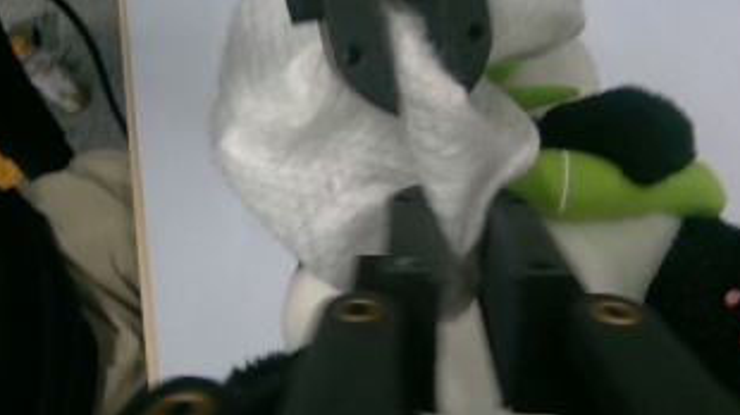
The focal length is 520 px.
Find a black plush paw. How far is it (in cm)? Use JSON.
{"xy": [626, 125], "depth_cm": 14.3}
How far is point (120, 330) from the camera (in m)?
0.36
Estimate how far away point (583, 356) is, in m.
0.06
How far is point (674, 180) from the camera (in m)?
0.14
